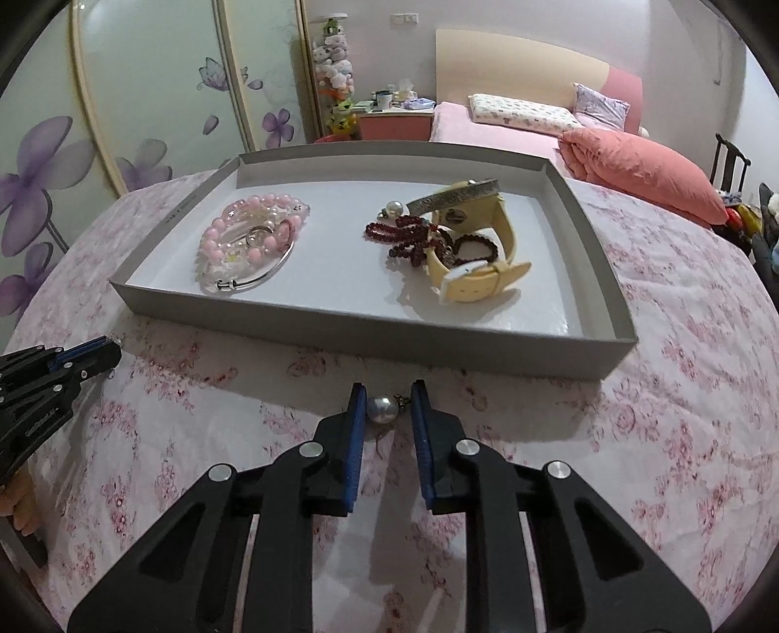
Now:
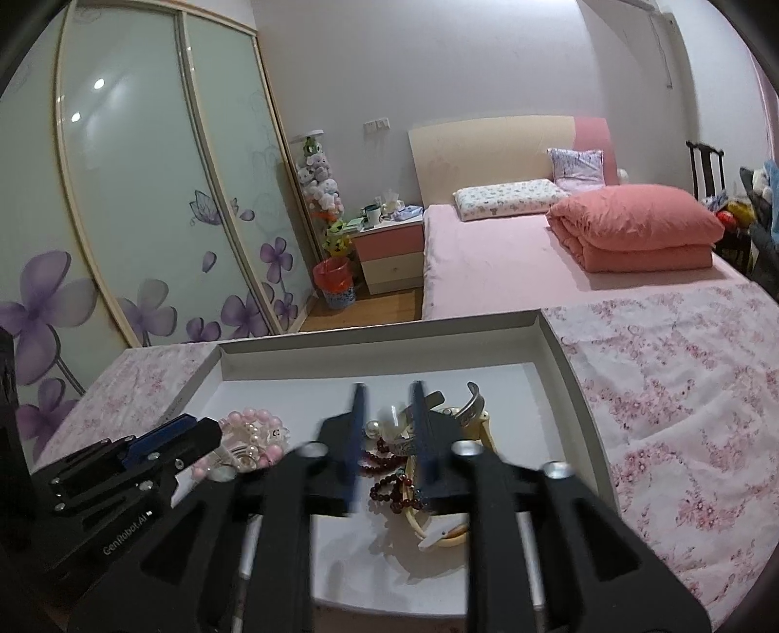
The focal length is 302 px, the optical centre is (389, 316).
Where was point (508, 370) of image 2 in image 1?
[515, 197]
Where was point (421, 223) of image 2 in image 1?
[431, 115]
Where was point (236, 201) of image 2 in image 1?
[246, 70]
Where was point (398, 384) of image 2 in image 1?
[415, 188]
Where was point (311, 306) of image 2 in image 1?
hidden
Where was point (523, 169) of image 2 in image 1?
[545, 93]
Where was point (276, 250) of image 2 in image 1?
[279, 120]
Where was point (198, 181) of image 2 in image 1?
[210, 48]
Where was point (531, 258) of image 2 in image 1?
hidden
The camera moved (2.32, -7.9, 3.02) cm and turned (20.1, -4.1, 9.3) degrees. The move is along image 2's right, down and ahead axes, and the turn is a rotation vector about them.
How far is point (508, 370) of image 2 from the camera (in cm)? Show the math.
Match in image 1: (515, 197)
Lens distortion: too large to triangulate
Depth ~ 22.0 cm
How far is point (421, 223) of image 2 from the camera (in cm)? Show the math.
Match in image 1: (431, 115)
Lens distortion: too large to triangulate
Depth ~ 173.4 cm
